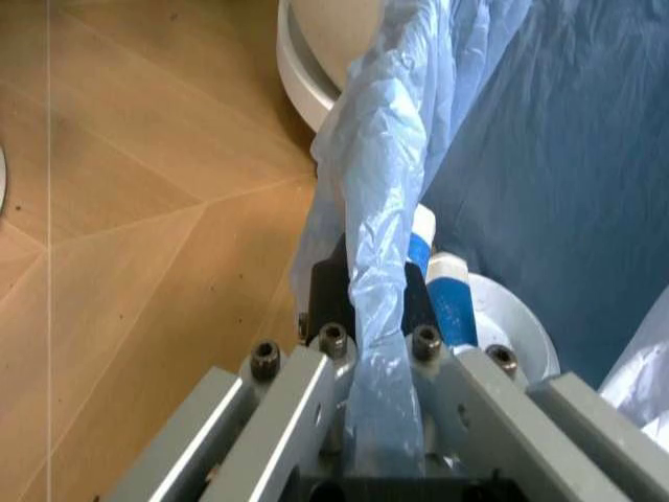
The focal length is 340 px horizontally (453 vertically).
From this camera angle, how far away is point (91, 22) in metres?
0.618

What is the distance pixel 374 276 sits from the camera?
0.345ft

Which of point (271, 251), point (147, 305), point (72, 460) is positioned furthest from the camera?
point (271, 251)

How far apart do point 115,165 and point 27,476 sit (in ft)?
1.041

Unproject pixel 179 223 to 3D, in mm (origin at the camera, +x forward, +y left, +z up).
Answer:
(488, 222, 31)

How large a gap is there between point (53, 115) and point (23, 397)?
0.336 meters

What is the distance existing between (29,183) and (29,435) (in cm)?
27.1

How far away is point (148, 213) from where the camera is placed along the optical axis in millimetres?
487

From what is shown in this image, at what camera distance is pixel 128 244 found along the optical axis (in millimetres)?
465

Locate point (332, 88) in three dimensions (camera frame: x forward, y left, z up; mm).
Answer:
(474, -1, 172)

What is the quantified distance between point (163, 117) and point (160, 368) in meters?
0.320

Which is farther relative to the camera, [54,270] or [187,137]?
[187,137]

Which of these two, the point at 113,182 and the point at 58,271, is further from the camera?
the point at 113,182

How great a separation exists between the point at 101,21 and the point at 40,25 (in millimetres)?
96

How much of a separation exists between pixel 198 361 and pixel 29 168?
0.341 meters

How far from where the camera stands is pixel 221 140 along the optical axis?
1.826 ft

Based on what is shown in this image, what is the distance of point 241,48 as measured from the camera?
25.59 inches

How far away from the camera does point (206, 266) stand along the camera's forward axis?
469 millimetres

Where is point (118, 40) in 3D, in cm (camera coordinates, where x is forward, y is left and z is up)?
(61.1, 39.1, 28.9)

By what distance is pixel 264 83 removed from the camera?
0.623 m

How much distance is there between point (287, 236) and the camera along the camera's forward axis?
508mm

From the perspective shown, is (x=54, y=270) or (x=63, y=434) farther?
(x=54, y=270)

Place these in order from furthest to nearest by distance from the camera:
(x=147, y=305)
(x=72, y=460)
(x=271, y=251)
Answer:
(x=271, y=251)
(x=147, y=305)
(x=72, y=460)
